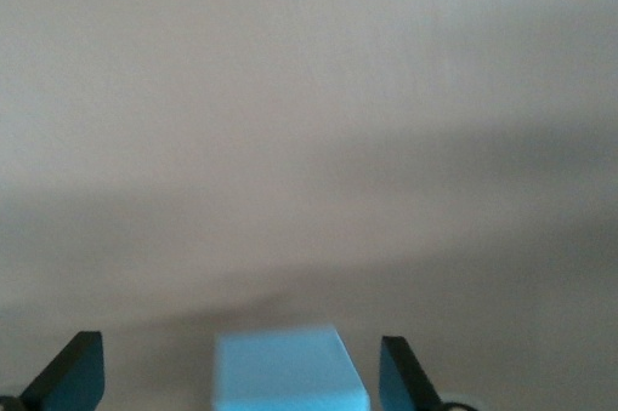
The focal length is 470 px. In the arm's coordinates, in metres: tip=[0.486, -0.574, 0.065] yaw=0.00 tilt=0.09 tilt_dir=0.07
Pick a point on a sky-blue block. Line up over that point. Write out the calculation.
Sky-blue block: pixel (290, 400)
Going straight down, the gripper lands at: (239, 303)
Offset right in the image ~ 0.017 m
Offset up in the image ~ -0.019 m
Image right, in the arm's axes = (cos(yaw), sin(yaw)) = (cos(0.00), sin(0.00)) = (1.000, 0.000)
Image up, in the arm's axes = (-sin(yaw), cos(yaw)) = (0.000, 1.000)
Move = offset right * image right + offset up * image up = 0.017 * (1.000, 0.000) + (-0.019) * (0.000, 1.000) = (0.017, -0.019) m
Goal = tip + move = (0.486, -0.574) + (0.017, -0.019) = (0.503, -0.593) m
Distance to move = sqrt(0.017**2 + (-0.019)**2) = 0.025 m
Lined up before moving (within 0.02 m)? 0.025 >= 0.02, so no
